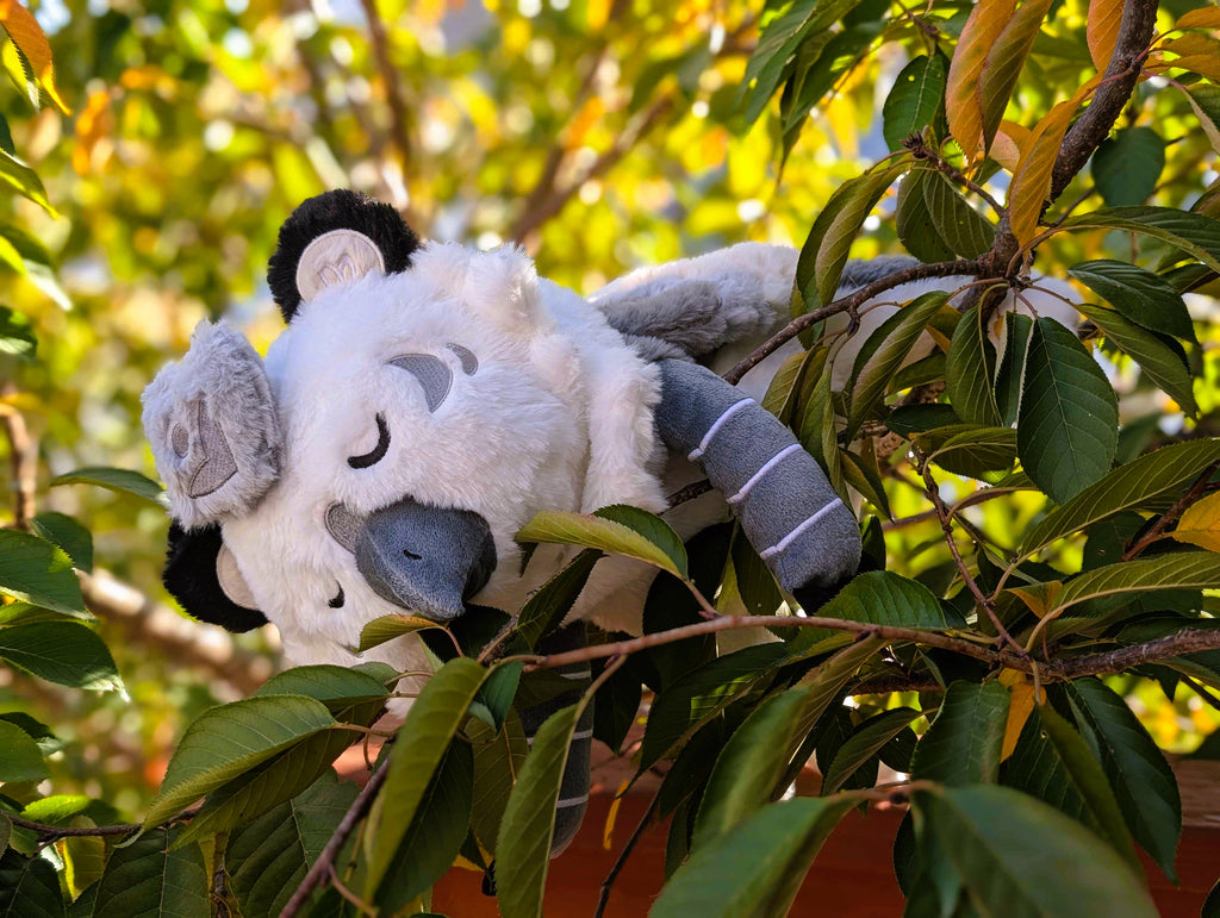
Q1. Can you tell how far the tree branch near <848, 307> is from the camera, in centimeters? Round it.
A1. roughly 71cm

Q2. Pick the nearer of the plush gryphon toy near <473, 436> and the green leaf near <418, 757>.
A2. the green leaf

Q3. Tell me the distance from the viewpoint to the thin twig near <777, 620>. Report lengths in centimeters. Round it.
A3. roughly 55cm

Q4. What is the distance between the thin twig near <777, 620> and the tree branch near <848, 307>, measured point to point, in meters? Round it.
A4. roughly 0.20m

